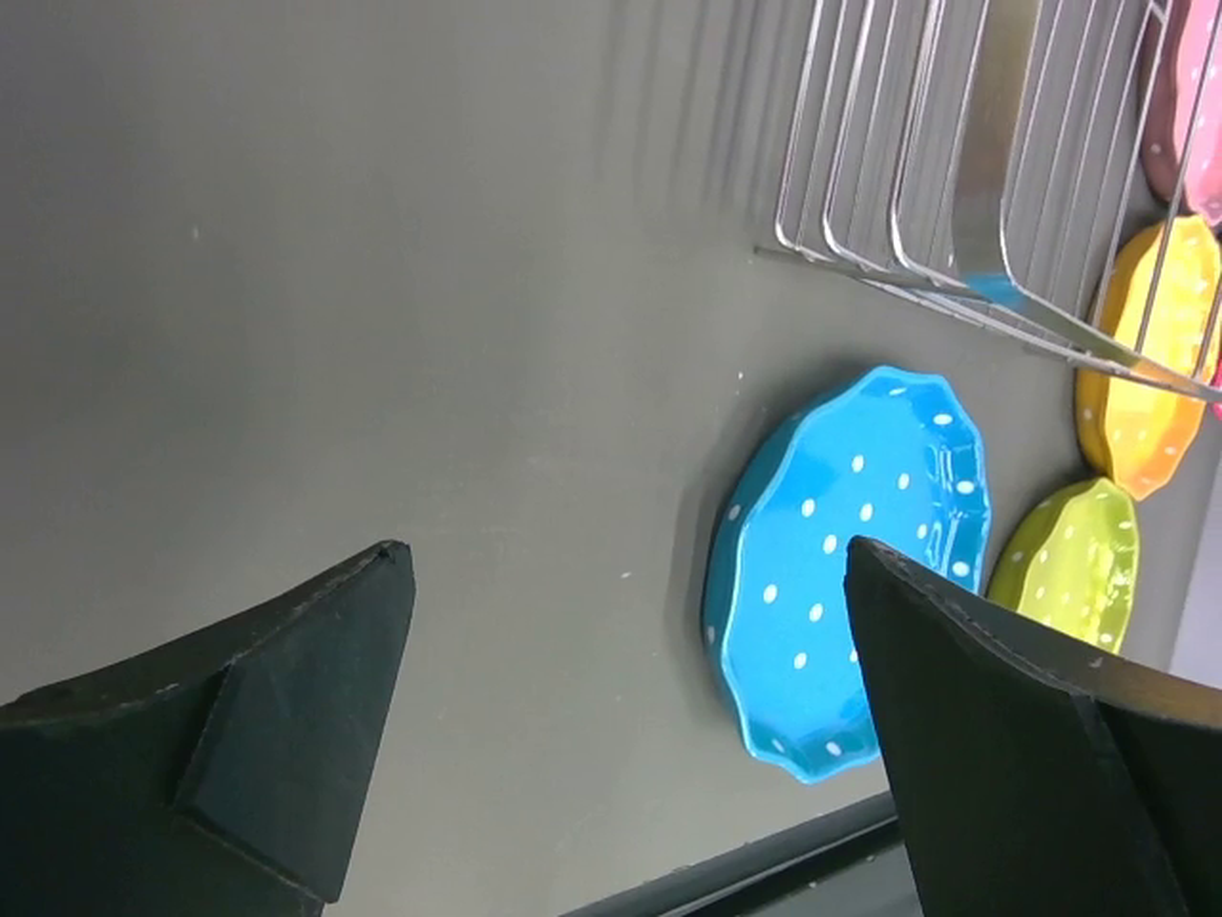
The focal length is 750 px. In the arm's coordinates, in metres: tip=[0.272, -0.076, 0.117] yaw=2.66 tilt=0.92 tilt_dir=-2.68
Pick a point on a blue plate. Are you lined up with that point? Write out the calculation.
Blue plate: pixel (804, 583)
Where the gripper would land if lowered straight down: (426, 479)
Error right in the image ≈ 0.174 m
Error up in the image ≈ -0.069 m
Image right, in the arm's axes = (cos(yaw), sin(yaw)) = (cos(2.66), sin(2.66)) = (-0.886, 0.463)
Image up, in the arm's axes = (-sin(yaw), cos(yaw)) = (-0.463, -0.886)
Move = error right × image right + error up × image up = 0.174 × (-0.886, 0.463) + (-0.069) × (-0.463, -0.886) = (-0.122, 0.142) m
Target = tip + move = (0.272, -0.076) + (-0.122, 0.142) = (0.150, 0.066) m
Distance to move = √((-0.122)² + 0.142²) = 0.187 m
Lined up (within 0.02 m)? 0.187 ≥ 0.02, so no
